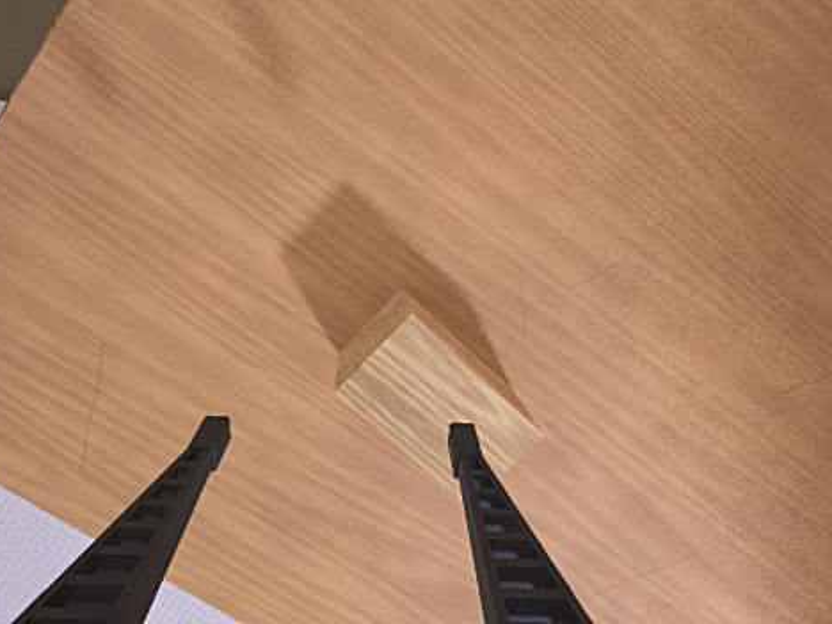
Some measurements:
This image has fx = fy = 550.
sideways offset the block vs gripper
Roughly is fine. right 3cm
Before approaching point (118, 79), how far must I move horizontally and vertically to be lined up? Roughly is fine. left 9cm and up 9cm
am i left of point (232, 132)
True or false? false
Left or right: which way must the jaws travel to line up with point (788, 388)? right
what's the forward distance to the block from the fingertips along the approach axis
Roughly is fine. 5cm
